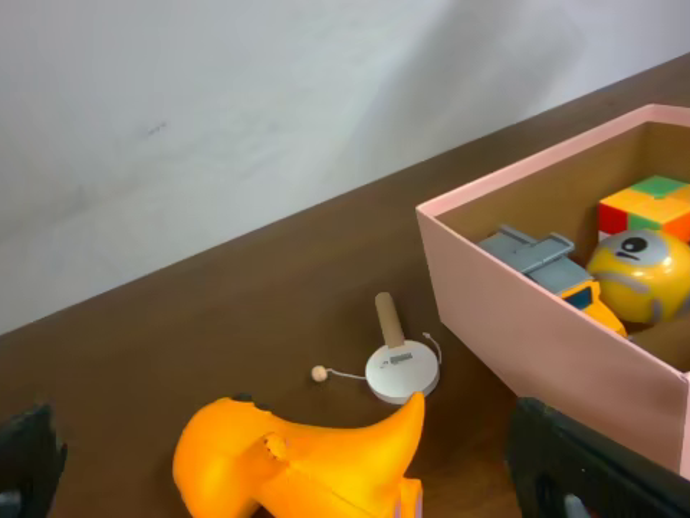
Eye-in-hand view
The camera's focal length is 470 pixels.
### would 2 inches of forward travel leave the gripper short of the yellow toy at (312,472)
Yes

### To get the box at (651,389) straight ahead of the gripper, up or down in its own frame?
down

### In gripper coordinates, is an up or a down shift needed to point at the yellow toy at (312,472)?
down

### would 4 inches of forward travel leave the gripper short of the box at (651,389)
No

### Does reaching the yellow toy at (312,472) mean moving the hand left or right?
right

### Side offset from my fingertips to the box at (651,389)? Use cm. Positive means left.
-13.9

